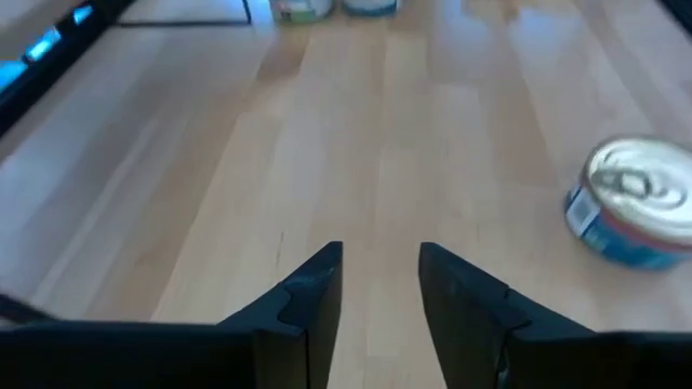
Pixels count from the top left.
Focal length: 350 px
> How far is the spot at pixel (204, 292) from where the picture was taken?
23 cm
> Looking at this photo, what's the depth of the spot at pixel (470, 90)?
34 cm
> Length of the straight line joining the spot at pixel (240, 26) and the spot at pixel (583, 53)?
39 cm
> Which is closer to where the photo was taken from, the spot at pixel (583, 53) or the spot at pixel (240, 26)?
the spot at pixel (583, 53)
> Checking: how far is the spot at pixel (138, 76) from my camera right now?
39 cm
